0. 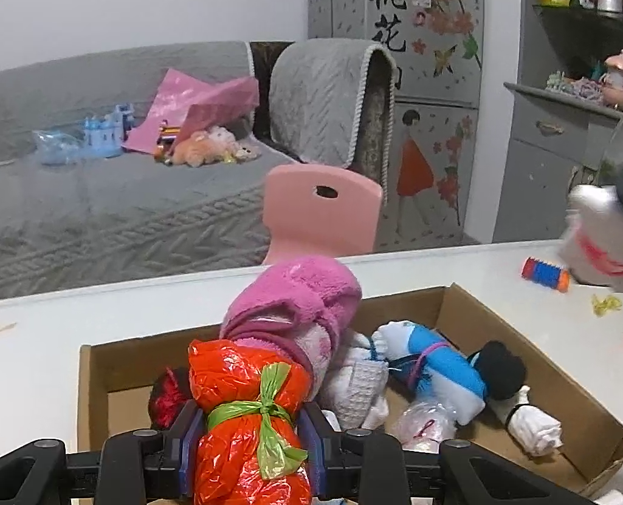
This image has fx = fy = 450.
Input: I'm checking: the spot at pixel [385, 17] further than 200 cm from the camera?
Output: No.
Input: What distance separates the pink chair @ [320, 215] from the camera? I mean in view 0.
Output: 96.0 cm from the camera.
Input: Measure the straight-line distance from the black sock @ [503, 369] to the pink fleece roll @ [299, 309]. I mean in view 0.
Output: About 16.9 cm apart.
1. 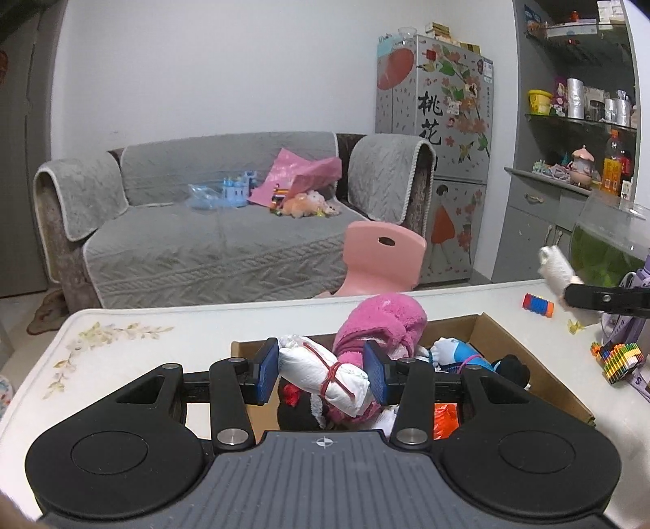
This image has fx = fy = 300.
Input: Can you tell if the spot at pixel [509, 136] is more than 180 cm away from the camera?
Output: No.
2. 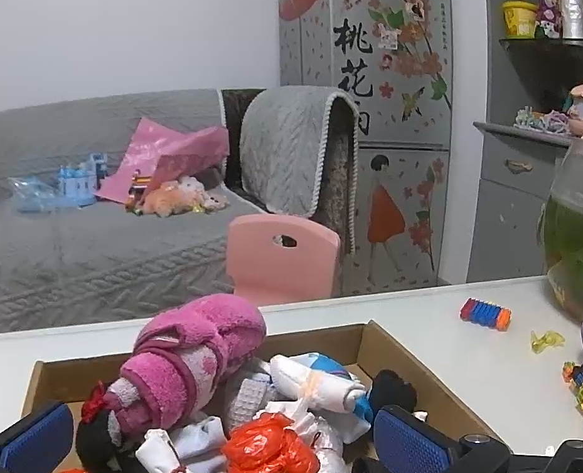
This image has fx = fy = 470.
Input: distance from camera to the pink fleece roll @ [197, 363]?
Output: Around 28.4 cm.
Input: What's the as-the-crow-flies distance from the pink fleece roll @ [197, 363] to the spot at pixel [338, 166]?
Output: About 101.6 cm apart.
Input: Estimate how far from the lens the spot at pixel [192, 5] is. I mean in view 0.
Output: Estimated at 145.3 cm.
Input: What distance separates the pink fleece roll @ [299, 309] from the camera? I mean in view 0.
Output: The pink fleece roll @ [299, 309] sits about 22.7 cm away.
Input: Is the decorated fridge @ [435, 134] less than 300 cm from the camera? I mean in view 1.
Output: Yes.
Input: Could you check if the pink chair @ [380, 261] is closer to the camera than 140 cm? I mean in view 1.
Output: Yes.
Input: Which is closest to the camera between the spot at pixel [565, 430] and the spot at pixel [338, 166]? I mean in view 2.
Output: I'd say the spot at pixel [565, 430].
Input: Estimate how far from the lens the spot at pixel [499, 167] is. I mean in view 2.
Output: Somewhere near 138.2 cm.
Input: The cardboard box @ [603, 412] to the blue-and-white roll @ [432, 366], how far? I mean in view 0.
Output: Looks like 13.4 cm.
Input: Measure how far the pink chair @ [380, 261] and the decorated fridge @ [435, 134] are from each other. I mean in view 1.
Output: It's about 73.1 cm.
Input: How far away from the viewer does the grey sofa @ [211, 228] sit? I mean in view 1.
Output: 107.1 cm or so.
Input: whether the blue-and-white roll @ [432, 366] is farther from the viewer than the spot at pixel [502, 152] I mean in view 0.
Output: No.
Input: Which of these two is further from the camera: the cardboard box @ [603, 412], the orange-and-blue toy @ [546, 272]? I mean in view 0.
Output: The orange-and-blue toy is further away.
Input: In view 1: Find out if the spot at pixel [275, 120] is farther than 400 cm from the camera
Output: No.
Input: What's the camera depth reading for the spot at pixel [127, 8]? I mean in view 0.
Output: Estimated at 136.6 cm.
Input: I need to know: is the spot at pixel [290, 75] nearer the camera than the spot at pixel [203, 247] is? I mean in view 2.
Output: No.
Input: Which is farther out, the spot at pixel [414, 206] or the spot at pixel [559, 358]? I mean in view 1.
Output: The spot at pixel [414, 206] is the more distant one.
